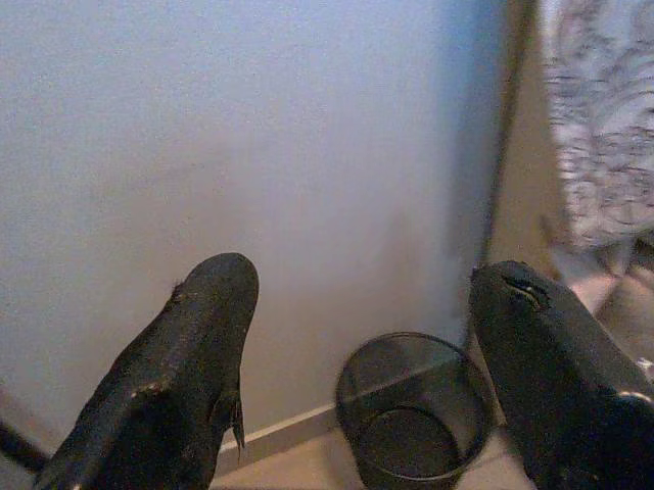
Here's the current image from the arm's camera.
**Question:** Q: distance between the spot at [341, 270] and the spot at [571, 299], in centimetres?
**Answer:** Just about 57.5 cm.

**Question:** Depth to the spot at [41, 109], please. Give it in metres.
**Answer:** About 0.393 m.

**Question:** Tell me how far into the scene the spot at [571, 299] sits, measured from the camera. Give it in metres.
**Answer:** Close to 0.076 m.

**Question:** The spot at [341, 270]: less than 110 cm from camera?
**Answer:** Yes

